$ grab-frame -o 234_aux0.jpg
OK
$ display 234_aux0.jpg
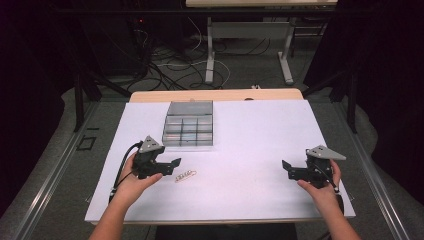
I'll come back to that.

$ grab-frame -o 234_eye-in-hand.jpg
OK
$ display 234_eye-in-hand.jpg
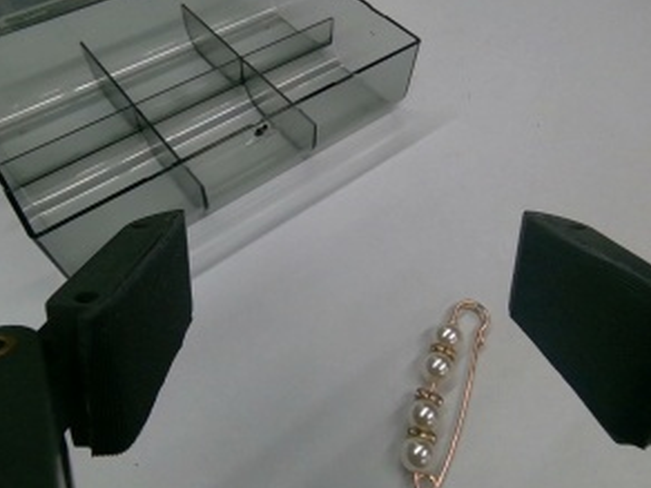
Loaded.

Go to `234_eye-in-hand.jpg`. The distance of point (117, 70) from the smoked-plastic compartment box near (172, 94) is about 3.6 cm.
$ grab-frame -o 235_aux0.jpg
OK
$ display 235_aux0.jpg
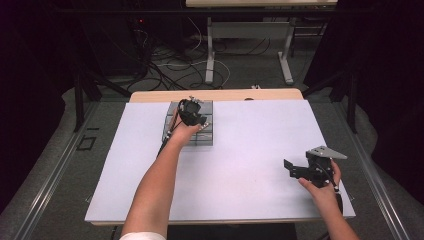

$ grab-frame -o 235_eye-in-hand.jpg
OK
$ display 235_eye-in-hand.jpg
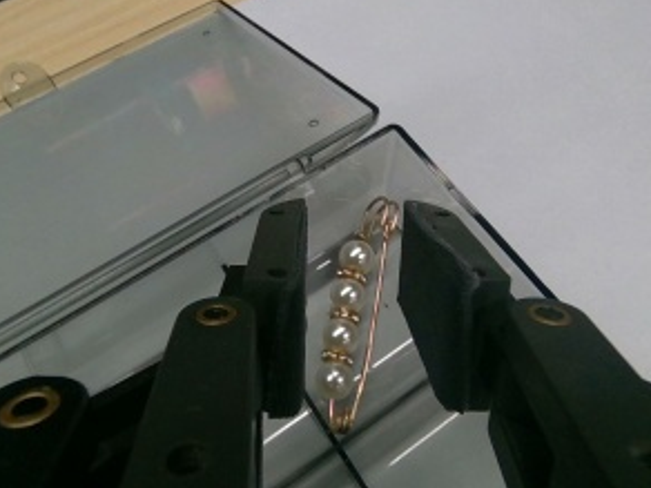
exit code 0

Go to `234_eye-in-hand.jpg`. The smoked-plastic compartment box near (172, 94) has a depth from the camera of 25.5 cm.
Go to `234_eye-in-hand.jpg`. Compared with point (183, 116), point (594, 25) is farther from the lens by 6.0 cm.
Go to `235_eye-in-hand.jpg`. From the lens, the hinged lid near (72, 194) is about 17.9 cm away.
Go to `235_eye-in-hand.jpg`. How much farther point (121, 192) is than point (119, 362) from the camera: 3.1 cm.
